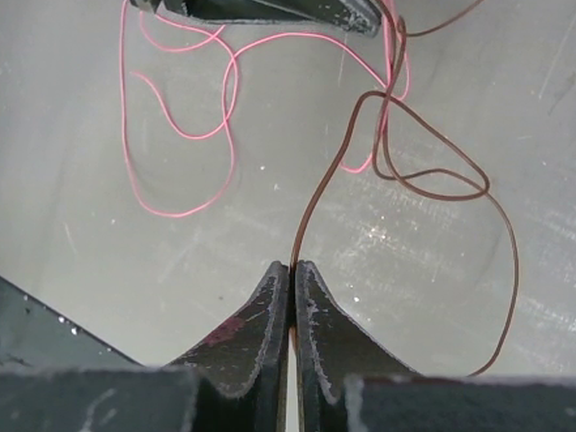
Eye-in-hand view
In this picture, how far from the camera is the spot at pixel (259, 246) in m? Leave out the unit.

0.372

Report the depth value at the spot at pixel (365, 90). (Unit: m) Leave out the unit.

0.328

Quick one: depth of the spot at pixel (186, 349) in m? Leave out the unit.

0.407

